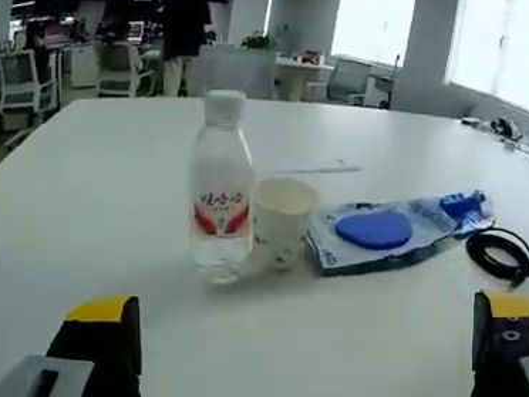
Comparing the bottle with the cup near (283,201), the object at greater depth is the cup.
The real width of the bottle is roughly 5.0cm.
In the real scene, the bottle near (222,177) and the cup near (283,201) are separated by 8.4cm, point to point.
